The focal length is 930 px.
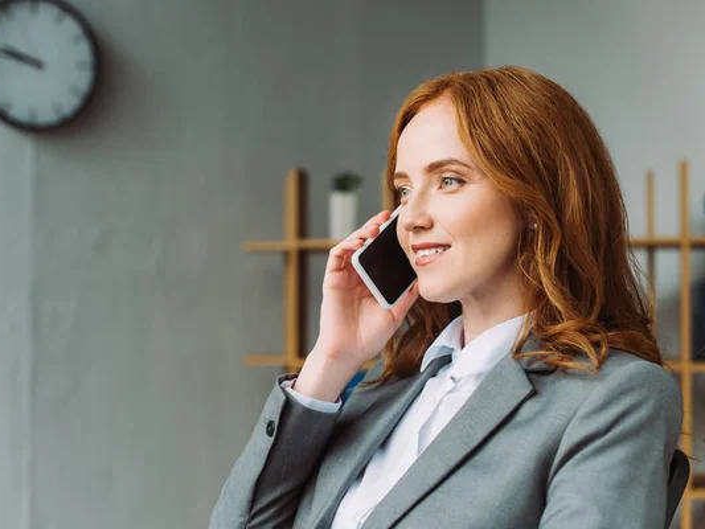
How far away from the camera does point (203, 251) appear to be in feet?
12.1

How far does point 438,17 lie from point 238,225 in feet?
4.32

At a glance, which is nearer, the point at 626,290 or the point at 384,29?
the point at 626,290

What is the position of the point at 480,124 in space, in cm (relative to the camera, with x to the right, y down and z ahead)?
(18, -20, 130)

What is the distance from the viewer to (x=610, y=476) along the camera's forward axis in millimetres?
1071

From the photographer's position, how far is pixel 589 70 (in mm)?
4030

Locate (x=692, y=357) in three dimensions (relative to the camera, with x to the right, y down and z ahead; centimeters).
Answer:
(131, 36, 360)

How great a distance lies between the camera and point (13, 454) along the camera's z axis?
10.8ft

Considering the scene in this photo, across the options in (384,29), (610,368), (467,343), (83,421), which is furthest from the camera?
(384,29)

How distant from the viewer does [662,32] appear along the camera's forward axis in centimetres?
393

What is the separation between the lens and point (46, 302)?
11.1 ft

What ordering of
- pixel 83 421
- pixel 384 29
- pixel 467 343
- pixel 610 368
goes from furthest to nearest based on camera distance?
1. pixel 384 29
2. pixel 83 421
3. pixel 467 343
4. pixel 610 368

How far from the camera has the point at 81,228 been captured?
3.46 meters

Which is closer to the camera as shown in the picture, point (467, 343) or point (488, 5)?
point (467, 343)

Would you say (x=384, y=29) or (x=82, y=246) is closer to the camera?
(x=82, y=246)

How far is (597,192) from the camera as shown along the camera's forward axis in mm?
1293

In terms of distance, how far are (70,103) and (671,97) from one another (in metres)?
2.41

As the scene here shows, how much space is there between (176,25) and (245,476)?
8.69 feet

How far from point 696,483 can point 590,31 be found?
1940mm

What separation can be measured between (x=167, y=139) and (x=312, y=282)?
2.76ft

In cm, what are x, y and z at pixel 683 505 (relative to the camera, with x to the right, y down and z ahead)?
(121, 89, 341)

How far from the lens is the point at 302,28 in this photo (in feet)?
12.9

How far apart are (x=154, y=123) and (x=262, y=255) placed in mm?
679
